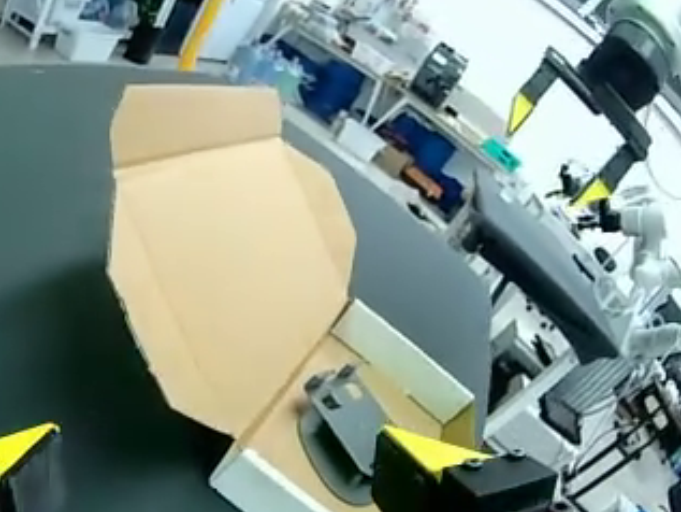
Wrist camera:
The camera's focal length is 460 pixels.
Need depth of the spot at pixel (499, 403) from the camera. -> 178.2 cm
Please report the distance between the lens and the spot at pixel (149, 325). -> 16.3 cm
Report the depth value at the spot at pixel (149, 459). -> 20.0 cm
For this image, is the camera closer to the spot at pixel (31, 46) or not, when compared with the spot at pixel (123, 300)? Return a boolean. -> false
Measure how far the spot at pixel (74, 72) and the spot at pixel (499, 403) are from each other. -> 186.3 cm
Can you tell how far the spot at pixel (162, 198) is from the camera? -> 20.1 cm
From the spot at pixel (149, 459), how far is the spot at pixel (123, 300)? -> 10.3 cm
